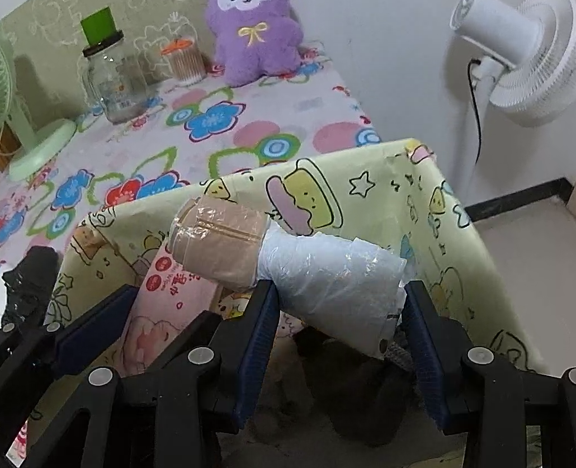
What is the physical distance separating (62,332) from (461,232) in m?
0.163

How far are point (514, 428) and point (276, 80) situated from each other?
49.3 cm

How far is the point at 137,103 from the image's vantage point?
0.484 meters

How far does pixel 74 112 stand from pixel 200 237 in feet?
2.254

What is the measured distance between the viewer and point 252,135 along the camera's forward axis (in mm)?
374

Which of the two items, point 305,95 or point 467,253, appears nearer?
point 467,253

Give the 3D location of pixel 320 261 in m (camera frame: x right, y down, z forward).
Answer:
(0.010, 0.009, 0.111)

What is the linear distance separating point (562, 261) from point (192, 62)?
3.982 ft

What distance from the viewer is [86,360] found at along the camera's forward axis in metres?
0.120

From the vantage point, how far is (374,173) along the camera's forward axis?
163 mm

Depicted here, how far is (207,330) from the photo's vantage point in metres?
0.126

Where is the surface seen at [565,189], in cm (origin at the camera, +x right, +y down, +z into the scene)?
(103.9, -14.7, 98.7)

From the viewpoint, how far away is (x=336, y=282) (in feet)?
0.353

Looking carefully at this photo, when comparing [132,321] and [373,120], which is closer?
[132,321]

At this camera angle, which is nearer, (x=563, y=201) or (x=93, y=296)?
(x=93, y=296)

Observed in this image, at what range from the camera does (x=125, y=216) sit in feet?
0.571

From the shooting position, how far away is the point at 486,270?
10.4 centimetres
